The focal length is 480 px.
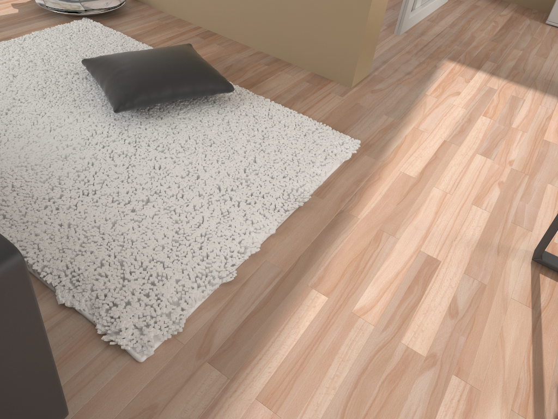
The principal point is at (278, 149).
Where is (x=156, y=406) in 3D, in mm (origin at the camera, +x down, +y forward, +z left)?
(670, 1254, 321)

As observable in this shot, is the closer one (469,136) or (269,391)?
(269,391)

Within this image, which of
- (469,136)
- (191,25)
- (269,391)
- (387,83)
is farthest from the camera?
(191,25)

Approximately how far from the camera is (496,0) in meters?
4.64

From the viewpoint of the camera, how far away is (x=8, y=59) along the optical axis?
8.34 feet

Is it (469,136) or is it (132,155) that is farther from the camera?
(469,136)

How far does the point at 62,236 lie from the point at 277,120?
1127 millimetres

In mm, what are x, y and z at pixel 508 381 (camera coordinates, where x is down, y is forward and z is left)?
(689, 1432, -684)

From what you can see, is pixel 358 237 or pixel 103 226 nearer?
pixel 103 226

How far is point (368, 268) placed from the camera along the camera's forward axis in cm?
172

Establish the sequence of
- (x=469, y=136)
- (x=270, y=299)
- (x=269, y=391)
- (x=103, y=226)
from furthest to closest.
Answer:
(x=469, y=136) > (x=103, y=226) > (x=270, y=299) > (x=269, y=391)

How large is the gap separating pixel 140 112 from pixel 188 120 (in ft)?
0.76

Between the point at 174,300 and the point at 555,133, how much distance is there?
7.49ft

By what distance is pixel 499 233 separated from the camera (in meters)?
1.95

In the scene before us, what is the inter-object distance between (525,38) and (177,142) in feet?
10.2

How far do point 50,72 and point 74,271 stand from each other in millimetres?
1339

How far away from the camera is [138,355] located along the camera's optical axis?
1.35 m

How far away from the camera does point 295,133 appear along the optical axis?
7.55ft

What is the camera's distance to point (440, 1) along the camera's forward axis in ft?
13.8

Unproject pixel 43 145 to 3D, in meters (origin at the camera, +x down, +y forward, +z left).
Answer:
(-0.02, 2.02, 0.99)

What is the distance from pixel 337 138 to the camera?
230 cm

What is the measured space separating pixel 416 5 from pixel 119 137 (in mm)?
2591

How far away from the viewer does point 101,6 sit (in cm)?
325
